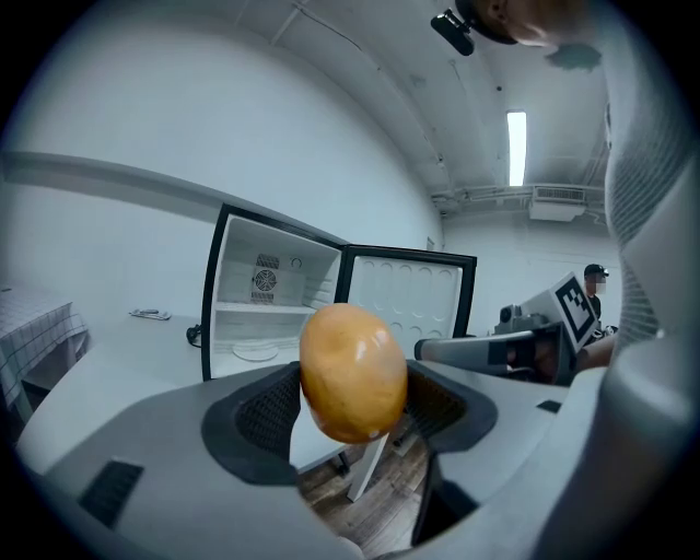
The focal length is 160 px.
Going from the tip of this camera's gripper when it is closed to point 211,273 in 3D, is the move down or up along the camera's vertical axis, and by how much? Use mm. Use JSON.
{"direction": "up", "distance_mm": 68}

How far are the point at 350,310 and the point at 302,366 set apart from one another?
42mm

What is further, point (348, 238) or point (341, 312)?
point (348, 238)

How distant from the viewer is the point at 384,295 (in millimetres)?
518

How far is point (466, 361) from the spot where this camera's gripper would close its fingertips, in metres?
0.090

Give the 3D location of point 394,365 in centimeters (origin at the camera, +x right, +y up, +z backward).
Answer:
(2.1, -4.3, -7.5)

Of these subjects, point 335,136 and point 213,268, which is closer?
point 213,268

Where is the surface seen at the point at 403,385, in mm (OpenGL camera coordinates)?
(27, -55, -75)

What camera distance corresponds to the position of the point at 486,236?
277.7 cm

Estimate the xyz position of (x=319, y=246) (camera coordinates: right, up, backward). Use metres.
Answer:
(-0.106, 0.113, -0.543)

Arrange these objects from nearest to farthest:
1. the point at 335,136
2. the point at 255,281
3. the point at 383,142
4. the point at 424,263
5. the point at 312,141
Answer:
the point at 424,263 → the point at 255,281 → the point at 312,141 → the point at 335,136 → the point at 383,142

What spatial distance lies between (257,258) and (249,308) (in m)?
0.228

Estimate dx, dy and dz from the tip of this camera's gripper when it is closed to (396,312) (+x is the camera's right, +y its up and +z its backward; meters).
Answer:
(0.132, -0.047, -0.388)

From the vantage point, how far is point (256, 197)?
90.3cm

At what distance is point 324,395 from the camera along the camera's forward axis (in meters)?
0.068

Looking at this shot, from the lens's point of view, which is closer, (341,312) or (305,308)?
(341,312)

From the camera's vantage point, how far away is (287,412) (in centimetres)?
6.7

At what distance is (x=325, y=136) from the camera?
1.164 m

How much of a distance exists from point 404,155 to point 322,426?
115.00 inches

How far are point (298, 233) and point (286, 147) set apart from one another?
1020 millimetres

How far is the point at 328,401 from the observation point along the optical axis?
6.6 centimetres

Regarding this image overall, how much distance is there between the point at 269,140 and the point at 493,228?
12.899ft

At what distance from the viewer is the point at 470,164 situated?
192.0 cm

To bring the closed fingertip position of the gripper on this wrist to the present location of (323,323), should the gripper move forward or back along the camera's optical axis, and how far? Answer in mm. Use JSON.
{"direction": "back", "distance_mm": 20}

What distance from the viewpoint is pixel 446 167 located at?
2.030 m

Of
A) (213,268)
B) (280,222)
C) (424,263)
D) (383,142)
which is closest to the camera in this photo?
(213,268)

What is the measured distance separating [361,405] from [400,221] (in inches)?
88.46
